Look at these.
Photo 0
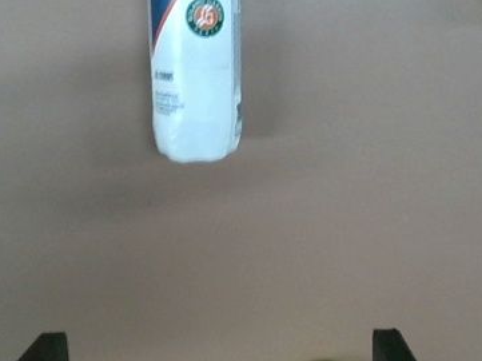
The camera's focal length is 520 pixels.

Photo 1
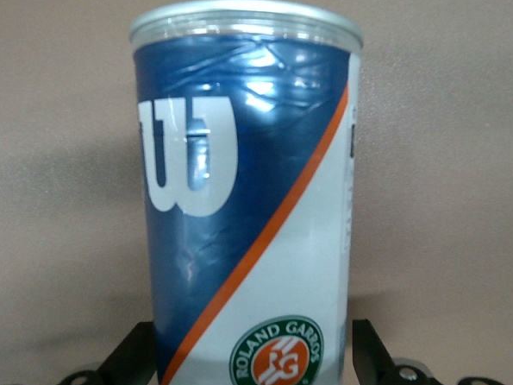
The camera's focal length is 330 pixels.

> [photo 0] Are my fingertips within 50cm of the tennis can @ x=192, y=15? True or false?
True.
